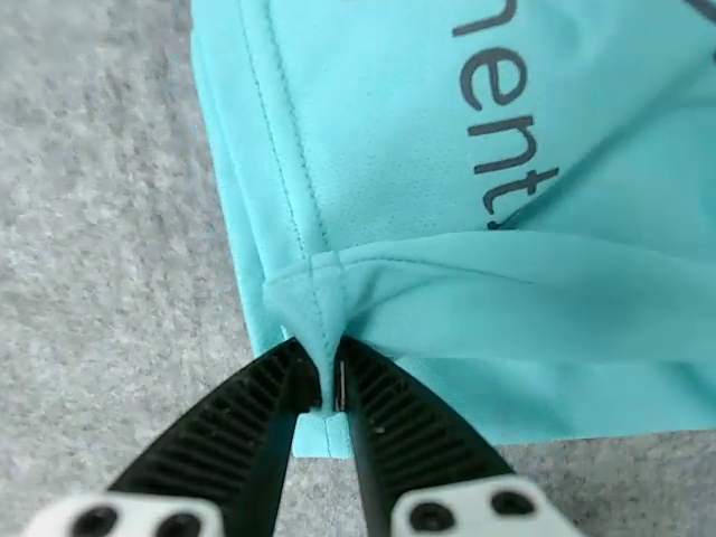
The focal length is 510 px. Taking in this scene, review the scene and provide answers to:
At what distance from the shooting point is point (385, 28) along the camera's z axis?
121 millimetres

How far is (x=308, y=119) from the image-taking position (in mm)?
126

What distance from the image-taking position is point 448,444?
0.089m

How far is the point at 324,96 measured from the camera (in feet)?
0.410

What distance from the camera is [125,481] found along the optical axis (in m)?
0.081

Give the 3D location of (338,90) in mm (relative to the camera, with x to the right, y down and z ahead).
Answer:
(-2, -42, 125)

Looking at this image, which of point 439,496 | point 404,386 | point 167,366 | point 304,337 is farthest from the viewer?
point 167,366

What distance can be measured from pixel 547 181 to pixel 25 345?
0.556 ft

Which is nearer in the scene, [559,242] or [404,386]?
[404,386]

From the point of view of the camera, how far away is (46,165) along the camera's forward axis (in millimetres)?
147

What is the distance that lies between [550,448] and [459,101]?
12.6 centimetres

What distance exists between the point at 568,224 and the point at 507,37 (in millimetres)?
50

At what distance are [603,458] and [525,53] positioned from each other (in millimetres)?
141

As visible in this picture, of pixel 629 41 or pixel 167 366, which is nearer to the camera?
pixel 629 41

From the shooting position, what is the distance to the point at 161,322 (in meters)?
0.165

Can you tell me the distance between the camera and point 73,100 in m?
0.142

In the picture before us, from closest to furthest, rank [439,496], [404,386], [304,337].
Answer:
[439,496] → [404,386] → [304,337]

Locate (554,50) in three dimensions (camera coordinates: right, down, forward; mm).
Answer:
(50, -51, 122)

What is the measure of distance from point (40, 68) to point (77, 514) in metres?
0.120

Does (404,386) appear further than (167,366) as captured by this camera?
No

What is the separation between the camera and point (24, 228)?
15.4cm

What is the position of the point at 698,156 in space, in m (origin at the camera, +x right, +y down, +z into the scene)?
(0.091, -0.028, 0.131)

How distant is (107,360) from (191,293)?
0.040m
